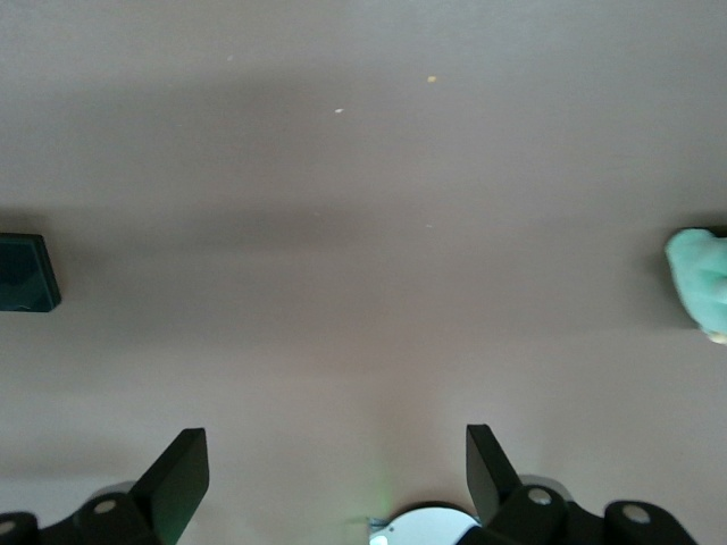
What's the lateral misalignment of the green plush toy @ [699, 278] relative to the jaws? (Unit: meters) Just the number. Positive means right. 0.32
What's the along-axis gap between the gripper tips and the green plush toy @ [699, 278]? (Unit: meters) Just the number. 0.24
